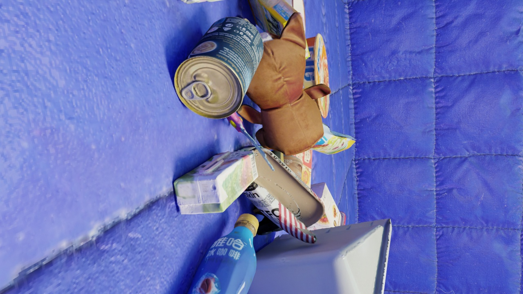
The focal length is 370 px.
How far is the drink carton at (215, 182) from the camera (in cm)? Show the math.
Edge pixels: (179, 208), (255, 160)
Actual size across the line of sight ≈ 10.5 cm
Apparent size = √((255 - 179)² + (208 - 160)²) = 90 px
Depth = focal length · actual size / apparent size = 370 · 10.5 / 90 = 43.2 cm
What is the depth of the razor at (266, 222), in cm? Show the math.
Edge pixels: (271, 150), (268, 234)
Actual size across the line of sight ≈ 14.5 cm
Apparent size = √((271 - 268)² + (234 - 150)²) = 84 px
Depth = focal length · actual size / apparent size = 370 · 14.5 / 84 = 63.9 cm
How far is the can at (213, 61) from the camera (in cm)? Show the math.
Edge pixels: (256, 28), (190, 110)
Actual size across the line of sight ≈ 12.0 cm
Apparent size = √((256 - 190)² + (110 - 28)²) = 105 px
Depth = focal length · actual size / apparent size = 370 · 12.0 / 105 = 42.3 cm
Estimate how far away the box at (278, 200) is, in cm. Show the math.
Edge pixels: (242, 149), (311, 225)
Actual size across the line of sight ≈ 15.3 cm
Apparent size = √((311 - 242)² + (225 - 149)²) = 103 px
Depth = focal length · actual size / apparent size = 370 · 15.3 / 103 = 55.0 cm
